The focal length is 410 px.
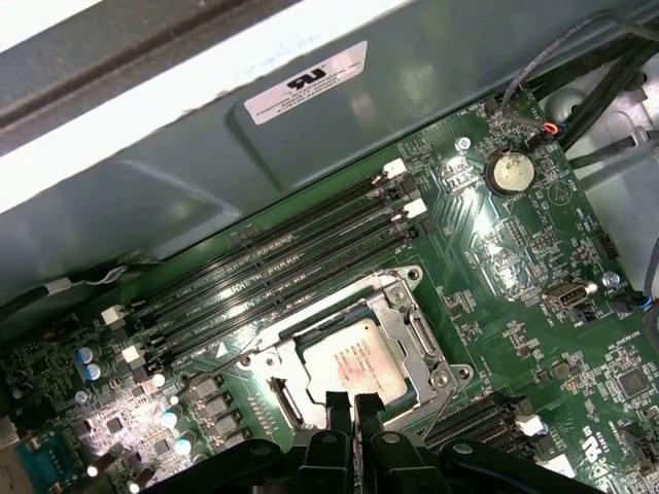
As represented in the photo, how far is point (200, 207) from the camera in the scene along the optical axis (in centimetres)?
15.5

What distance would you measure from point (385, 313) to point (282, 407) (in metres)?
0.068

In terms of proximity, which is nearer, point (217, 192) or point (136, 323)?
point (217, 192)

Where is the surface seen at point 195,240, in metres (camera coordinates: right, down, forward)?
(-0.067, -0.006, 0.202)

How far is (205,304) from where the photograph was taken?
203 millimetres

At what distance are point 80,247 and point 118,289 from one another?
7.5 cm

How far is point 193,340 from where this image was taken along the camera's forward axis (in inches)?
7.99

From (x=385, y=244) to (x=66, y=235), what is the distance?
134mm

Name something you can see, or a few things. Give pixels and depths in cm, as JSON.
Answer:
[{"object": "grey metal case wall", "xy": [463, 62], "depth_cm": 13.7}, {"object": "white rectangular sticker", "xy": [305, 82], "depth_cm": 9.1}, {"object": "green motherboard", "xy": [515, 257], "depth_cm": 20.3}, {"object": "small silver-grey square cpu", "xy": [354, 360], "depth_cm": 19.5}]

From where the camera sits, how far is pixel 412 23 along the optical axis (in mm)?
89

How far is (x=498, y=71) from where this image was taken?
17.7 cm

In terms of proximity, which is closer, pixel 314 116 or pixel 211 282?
pixel 314 116

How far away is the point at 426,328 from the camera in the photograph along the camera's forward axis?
19.7 centimetres

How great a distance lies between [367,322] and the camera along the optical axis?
0.196 m

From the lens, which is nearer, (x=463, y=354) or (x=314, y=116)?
(x=314, y=116)

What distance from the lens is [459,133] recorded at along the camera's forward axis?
0.203 metres

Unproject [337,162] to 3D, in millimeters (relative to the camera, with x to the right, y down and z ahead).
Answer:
(4, -43, 195)

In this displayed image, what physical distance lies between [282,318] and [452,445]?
0.116 metres
